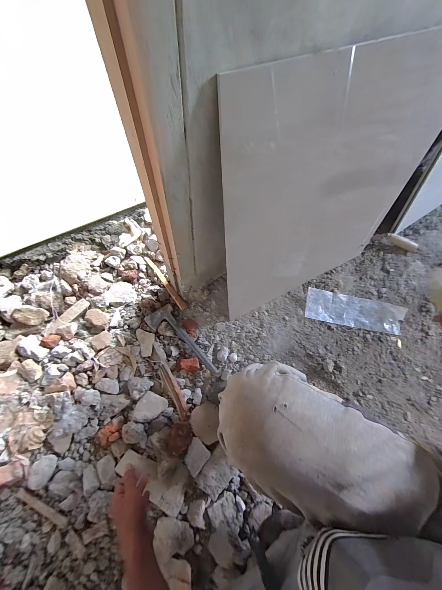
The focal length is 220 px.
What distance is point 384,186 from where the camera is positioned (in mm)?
646

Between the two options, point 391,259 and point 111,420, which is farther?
point 391,259

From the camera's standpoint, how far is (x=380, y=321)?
0.774 m

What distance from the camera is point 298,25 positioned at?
260 mm

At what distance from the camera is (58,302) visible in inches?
29.42

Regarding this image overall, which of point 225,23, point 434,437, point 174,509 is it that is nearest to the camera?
point 225,23

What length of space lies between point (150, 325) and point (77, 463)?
39.3cm

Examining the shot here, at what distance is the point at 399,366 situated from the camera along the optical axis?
2.387 ft

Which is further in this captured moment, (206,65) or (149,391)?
(149,391)

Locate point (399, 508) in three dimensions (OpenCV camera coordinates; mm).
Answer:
(194, 231, 236)

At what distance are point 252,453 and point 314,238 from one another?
72.2cm

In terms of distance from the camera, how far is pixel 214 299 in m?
0.752

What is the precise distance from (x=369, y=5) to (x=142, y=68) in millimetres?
333

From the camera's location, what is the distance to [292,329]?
746 mm

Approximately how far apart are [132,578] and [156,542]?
0.630ft

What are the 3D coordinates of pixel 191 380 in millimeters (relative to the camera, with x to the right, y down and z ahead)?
(-90, 265, 674)

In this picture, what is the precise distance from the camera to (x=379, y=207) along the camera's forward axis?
693 millimetres

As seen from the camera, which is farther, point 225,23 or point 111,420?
point 111,420

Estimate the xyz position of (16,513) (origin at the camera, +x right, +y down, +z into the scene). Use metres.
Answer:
(-0.489, 0.521, 0.519)

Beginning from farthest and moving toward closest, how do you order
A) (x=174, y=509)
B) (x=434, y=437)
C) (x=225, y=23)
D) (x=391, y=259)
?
(x=391, y=259), (x=434, y=437), (x=174, y=509), (x=225, y=23)

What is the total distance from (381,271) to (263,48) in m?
0.853

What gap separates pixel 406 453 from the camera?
0.896ft

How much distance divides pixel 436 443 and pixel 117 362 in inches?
38.72
